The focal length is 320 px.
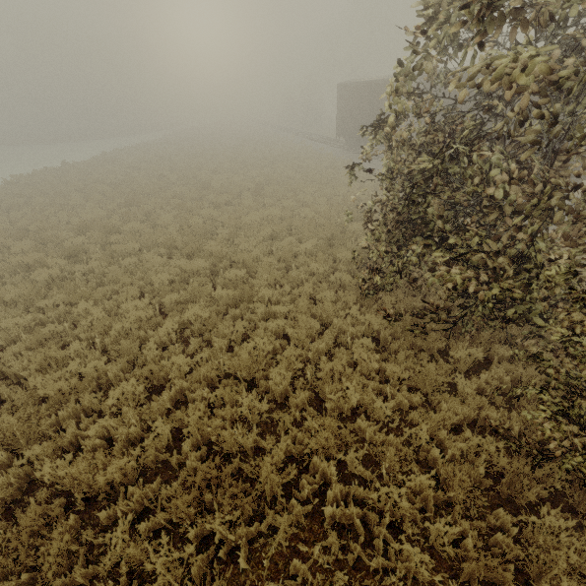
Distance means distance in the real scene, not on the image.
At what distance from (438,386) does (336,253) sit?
17.9ft

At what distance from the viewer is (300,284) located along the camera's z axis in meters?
9.15

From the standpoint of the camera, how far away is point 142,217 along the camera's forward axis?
1460cm

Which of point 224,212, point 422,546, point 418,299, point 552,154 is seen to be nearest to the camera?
point 422,546

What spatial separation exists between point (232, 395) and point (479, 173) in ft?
17.0

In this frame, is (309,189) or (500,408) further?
(309,189)

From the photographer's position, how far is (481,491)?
14.5ft

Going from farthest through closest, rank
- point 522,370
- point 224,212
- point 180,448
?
point 224,212, point 522,370, point 180,448

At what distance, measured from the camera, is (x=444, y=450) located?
488cm

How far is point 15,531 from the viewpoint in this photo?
3925mm

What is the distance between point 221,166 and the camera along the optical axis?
24.8 meters

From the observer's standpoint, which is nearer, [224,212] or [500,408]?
[500,408]

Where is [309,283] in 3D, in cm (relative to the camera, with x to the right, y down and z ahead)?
(49, -28, 913)

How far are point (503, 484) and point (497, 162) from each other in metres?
4.40

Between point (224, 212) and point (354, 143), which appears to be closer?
point (224, 212)

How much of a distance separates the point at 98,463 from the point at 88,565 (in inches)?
45.6

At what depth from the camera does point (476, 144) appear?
5025 mm

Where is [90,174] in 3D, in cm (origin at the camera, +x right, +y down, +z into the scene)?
(-1531, -892, 2424)

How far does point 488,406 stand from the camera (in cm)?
521

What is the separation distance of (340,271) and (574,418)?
6.84 meters

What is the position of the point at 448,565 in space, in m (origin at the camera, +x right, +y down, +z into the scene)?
(1.89, 3.30, 3.73)

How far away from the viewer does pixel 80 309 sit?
7.98m
